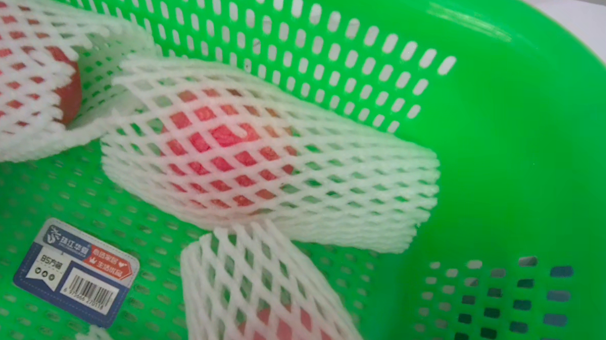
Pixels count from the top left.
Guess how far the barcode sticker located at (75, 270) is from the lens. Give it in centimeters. About 17.0 cm.
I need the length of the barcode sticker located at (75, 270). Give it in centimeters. It measures roughly 5.3 cm.
